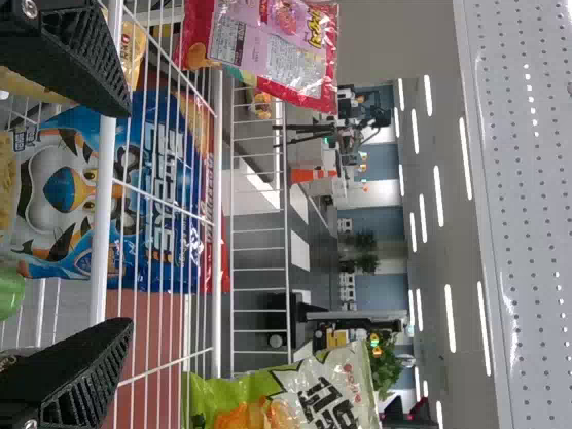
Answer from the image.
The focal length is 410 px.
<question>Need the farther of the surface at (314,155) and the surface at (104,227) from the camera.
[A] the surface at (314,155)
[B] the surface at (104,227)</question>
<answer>A</answer>
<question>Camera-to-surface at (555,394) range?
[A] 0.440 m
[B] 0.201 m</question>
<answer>A</answer>
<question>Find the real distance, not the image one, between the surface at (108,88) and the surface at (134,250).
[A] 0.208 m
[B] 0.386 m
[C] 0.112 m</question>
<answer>B</answer>
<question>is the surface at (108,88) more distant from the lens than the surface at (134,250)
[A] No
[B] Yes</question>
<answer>A</answer>
